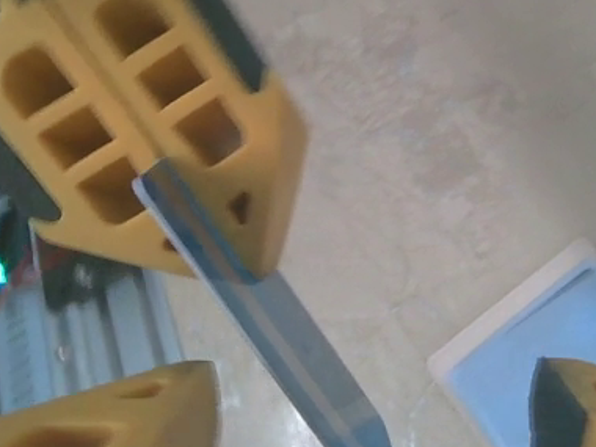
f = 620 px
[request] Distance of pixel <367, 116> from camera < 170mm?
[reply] No
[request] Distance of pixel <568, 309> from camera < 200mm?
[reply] No
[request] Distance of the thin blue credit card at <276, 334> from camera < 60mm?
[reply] No
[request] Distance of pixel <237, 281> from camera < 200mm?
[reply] Yes
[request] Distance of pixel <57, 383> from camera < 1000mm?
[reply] Yes
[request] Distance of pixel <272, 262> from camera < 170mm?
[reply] Yes
